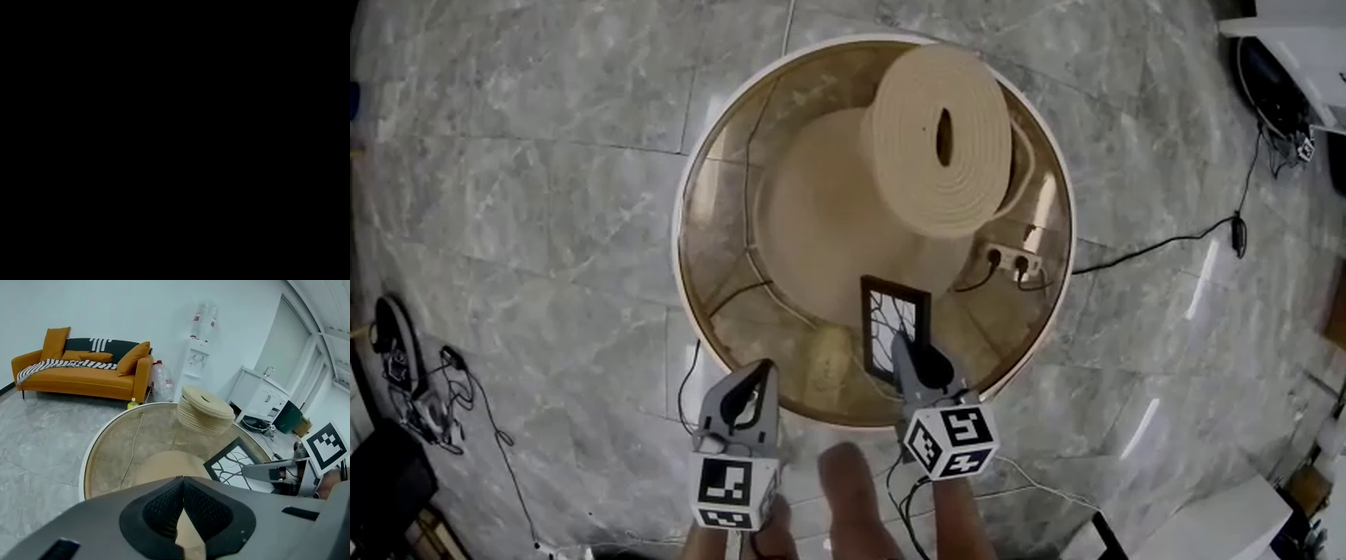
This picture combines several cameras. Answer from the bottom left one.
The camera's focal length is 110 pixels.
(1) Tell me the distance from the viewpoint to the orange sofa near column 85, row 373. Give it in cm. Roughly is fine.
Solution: 84 centimetres
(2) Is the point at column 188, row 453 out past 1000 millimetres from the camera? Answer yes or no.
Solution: no
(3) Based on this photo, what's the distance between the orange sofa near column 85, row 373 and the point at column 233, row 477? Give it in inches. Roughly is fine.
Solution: 50 inches
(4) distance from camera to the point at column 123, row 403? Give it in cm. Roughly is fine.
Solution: 124 centimetres
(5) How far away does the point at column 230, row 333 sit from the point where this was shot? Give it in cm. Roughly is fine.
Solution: 127 centimetres
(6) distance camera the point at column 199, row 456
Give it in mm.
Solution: 614 millimetres
